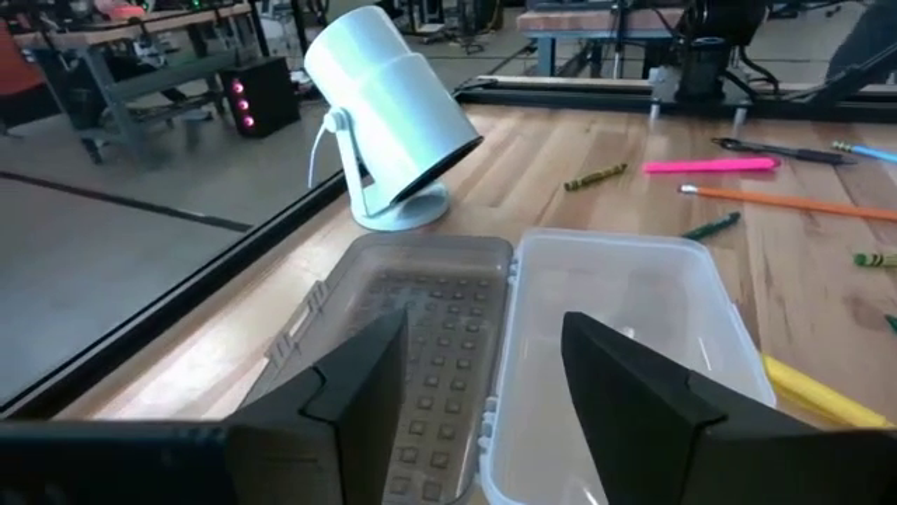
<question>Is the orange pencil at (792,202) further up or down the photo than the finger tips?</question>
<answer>Up</answer>
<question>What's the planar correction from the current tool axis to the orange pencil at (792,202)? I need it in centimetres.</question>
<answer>Right: 31.1 cm / down: 4.2 cm</answer>
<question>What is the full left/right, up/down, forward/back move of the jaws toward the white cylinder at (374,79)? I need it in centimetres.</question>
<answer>Left: 7.5 cm / up: 6.5 cm / forward: 30.8 cm</answer>
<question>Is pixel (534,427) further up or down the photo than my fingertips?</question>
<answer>Down</answer>
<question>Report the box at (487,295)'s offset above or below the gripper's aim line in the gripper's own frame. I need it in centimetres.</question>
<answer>Down: 9.2 cm</answer>
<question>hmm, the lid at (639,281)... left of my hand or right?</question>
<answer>Right</answer>
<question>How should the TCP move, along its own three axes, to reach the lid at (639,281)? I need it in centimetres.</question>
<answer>Right: 13.4 cm / down: 8.2 cm / forward: 22.6 cm</answer>
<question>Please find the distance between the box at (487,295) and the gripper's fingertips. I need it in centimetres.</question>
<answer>24.1 cm</answer>
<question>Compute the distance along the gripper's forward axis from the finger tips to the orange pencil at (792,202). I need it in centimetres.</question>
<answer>32.1 cm</answer>
